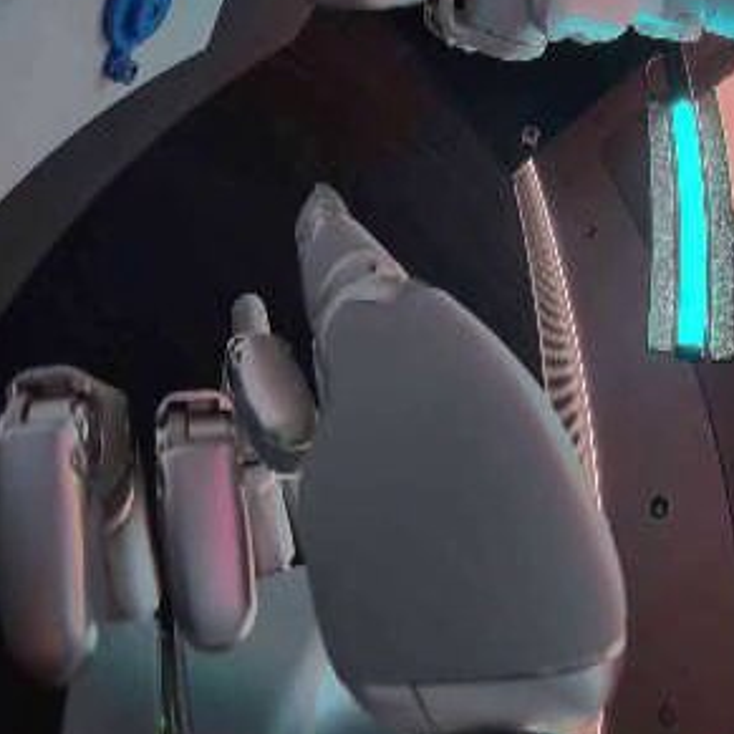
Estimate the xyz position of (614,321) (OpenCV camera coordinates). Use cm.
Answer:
(124.2, -17.8, 144.8)

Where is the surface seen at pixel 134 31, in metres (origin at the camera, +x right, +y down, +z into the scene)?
(-0.152, -0.180, 0.150)

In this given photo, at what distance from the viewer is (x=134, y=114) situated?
0.827ft

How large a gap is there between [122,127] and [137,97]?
1.10 inches

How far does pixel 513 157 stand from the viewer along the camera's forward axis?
2569 mm

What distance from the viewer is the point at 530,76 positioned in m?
2.14

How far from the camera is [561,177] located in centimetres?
210.5

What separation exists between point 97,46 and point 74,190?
0.12 m

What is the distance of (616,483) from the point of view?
46.10 inches

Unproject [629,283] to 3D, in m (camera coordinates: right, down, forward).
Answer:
(1.356, -0.337, 1.440)

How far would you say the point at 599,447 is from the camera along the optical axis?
1290 mm

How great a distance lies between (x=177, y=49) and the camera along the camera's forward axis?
0.786 feet

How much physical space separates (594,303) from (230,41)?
1850mm

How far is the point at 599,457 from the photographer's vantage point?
127.1 cm

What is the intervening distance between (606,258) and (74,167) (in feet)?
7.04

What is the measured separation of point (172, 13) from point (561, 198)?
249.3cm

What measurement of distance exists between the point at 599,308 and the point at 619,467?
690mm

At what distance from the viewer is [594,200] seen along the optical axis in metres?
1.80
